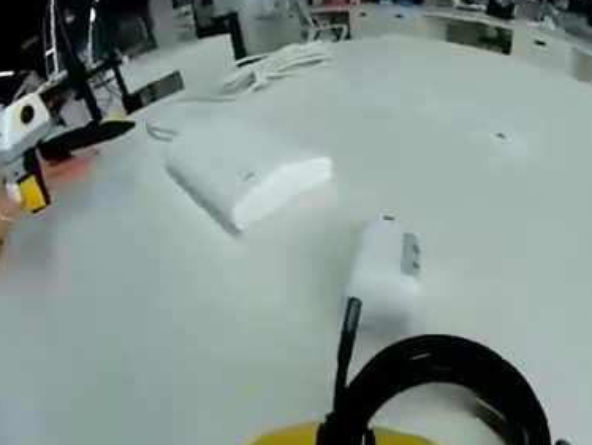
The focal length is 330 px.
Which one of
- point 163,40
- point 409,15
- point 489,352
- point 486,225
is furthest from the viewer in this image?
point 163,40

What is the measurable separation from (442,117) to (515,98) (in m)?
0.179

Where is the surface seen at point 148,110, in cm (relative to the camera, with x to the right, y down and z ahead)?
(-34.7, -27.1, 69.8)

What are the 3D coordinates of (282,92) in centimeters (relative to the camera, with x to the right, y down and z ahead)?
(-2.7, -21.5, 52.5)

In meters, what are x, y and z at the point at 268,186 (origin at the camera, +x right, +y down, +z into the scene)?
(-0.021, -0.027, 0.247)

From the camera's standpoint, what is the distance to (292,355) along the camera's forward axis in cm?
17.2

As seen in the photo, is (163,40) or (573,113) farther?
(163,40)

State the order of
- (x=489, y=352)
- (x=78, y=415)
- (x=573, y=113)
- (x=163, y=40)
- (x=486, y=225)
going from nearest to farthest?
(x=489, y=352) < (x=78, y=415) < (x=486, y=225) < (x=573, y=113) < (x=163, y=40)

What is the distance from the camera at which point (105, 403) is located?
0.160 meters

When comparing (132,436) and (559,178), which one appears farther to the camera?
(559,178)

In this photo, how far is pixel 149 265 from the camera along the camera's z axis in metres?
0.257

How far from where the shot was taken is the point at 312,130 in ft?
1.230

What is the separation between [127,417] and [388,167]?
275 mm

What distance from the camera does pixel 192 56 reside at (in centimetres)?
195.9

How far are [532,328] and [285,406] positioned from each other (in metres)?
0.139

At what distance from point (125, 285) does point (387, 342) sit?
20.3 cm

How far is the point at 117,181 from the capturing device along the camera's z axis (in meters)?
0.409

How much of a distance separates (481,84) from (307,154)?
397mm

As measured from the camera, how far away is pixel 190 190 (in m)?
0.327

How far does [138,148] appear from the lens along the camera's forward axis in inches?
19.31

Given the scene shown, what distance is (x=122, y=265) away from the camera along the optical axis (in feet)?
0.864

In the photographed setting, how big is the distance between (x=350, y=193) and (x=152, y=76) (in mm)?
2132

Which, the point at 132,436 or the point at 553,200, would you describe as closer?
the point at 132,436
